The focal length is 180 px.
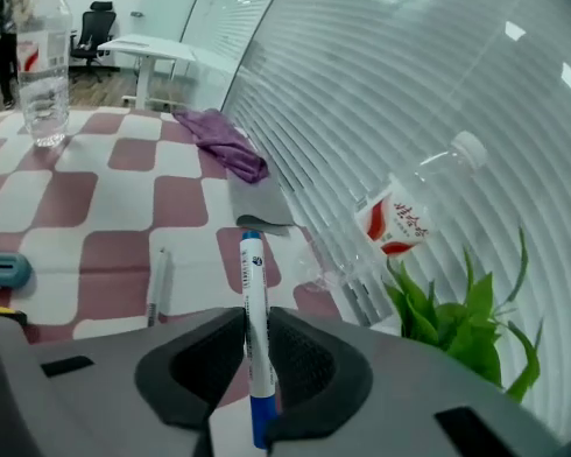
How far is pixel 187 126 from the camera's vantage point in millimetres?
286

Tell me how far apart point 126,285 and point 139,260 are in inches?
1.04

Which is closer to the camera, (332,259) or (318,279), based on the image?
(332,259)

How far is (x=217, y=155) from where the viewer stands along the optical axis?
277mm

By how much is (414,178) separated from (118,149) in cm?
35.6

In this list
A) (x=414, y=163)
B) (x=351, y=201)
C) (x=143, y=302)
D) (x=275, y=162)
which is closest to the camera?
(x=143, y=302)

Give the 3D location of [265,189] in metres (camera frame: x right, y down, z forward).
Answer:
(-0.034, -0.067, 0.294)

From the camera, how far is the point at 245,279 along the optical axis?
11.6 centimetres

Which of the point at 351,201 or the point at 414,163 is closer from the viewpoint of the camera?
the point at 414,163

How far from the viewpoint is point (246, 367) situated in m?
0.140

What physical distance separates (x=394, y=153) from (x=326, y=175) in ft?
0.377

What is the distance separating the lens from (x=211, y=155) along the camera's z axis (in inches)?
10.95

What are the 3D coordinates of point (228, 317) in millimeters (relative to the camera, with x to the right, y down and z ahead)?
(-31, 51, 90)

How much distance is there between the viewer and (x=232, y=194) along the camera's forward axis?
0.815 ft

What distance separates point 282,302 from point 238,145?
0.841 ft

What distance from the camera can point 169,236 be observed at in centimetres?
16.1

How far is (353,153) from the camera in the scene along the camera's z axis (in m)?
0.260

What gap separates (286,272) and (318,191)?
0.164 m

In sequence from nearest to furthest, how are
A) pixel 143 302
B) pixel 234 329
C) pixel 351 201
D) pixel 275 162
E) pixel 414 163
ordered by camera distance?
pixel 234 329
pixel 143 302
pixel 414 163
pixel 351 201
pixel 275 162

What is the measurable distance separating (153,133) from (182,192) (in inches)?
6.08

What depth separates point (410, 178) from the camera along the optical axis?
0.129m

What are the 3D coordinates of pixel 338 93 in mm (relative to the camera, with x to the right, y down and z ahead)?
(99, -231, 257)
